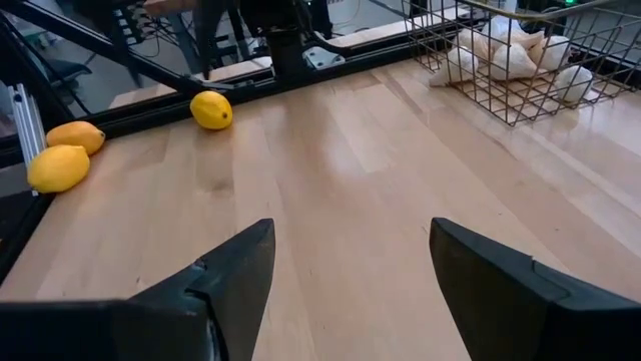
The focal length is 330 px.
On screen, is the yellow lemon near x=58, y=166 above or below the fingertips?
Above.

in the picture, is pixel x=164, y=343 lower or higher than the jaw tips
Lower.

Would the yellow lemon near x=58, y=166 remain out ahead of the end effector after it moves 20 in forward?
No.

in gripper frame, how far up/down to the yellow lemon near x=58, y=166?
Down by 2.7 in.

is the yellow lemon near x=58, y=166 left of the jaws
Yes.

